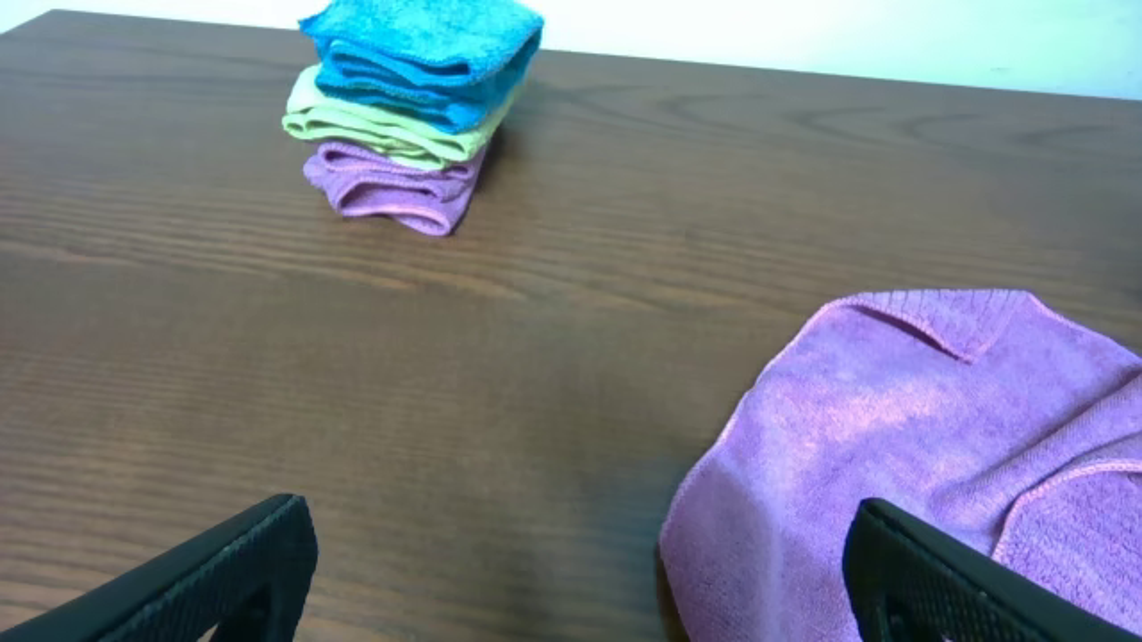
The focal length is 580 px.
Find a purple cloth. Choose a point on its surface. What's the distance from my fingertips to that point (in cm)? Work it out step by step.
Where the fingertips would meet: pixel (571, 526), depth ≈ 9.5 cm
Purple cloth: pixel (370, 186), depth ≈ 35.2 cm
Ahead = object depth − fingertip depth = 35.2 − 9.5 = 25.7 cm
Right of the fingertips ≈ -12.5 cm
Down from the fingertips ≈ -11.6 cm
Total distance = √(ahead² + right² + down²) = √(25.7² + (-12.5)² + (-11.6)²) = 30.8 cm
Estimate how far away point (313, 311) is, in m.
0.304
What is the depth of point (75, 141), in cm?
40.3
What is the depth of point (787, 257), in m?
0.358
